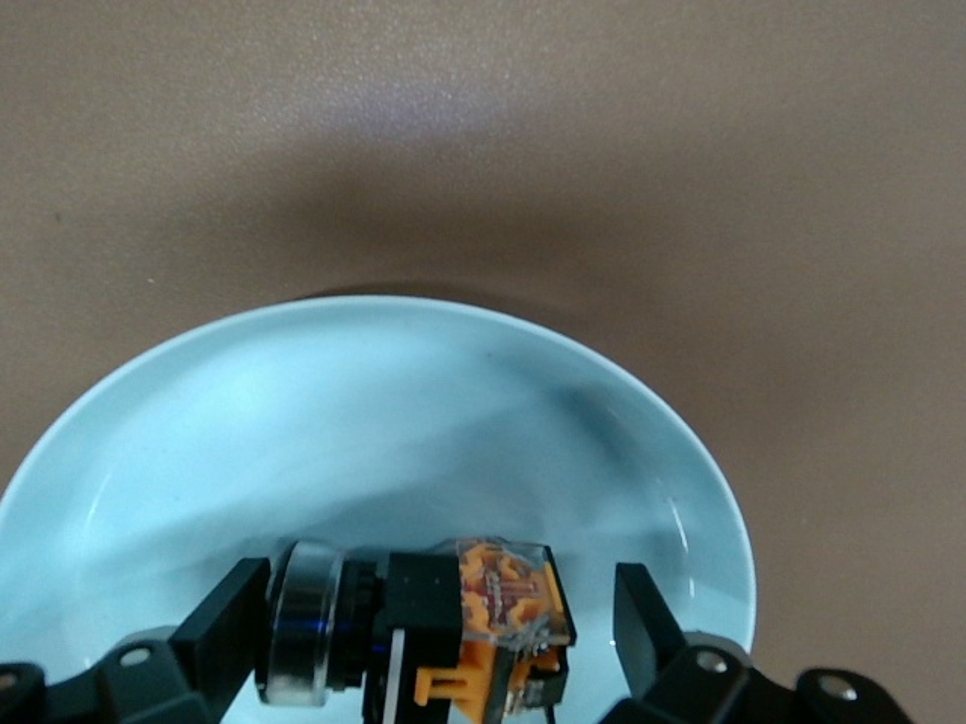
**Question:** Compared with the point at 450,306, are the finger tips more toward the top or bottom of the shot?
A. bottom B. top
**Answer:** A. bottom

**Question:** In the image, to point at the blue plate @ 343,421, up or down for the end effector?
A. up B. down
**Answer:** A. up

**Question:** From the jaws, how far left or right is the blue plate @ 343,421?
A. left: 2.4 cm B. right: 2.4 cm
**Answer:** A. left: 2.4 cm

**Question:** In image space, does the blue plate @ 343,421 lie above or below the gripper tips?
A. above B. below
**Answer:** A. above

